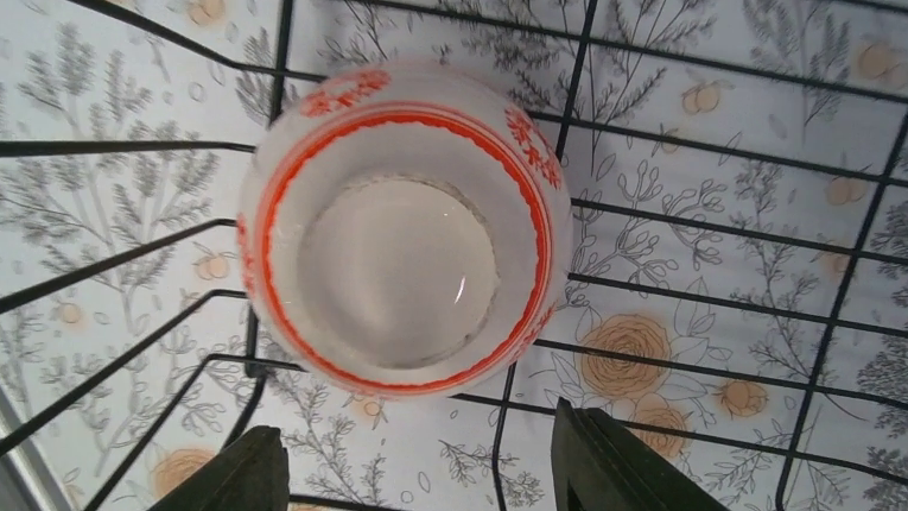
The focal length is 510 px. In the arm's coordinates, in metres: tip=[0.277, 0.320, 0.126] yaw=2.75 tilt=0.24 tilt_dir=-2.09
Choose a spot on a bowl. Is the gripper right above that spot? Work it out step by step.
Bowl: pixel (406, 213)
Going straight down, the gripper lands at: (414, 357)
Offset right in the picture: about -0.002 m
Offset up in the picture: about 0.040 m
Picture right, in the arm's axes = (cos(yaw), sin(yaw)) = (cos(2.75), sin(2.75)) = (-0.924, 0.382)
Picture up, in the arm's axes = (-sin(yaw), cos(yaw)) = (-0.382, -0.924)
Move = offset right * picture right + offset up * picture up = -0.002 * (-0.924, 0.382) + 0.040 * (-0.382, -0.924) = (-0.013, -0.038) m
Target = tip + move = (0.277, 0.320) + (-0.013, -0.038) = (0.264, 0.282) m
Length of the move = sqrt((-0.013)^2 + (-0.038)^2) = 0.040 m
Lined up (within 0.02 m)? 0.040 >= 0.02, so no
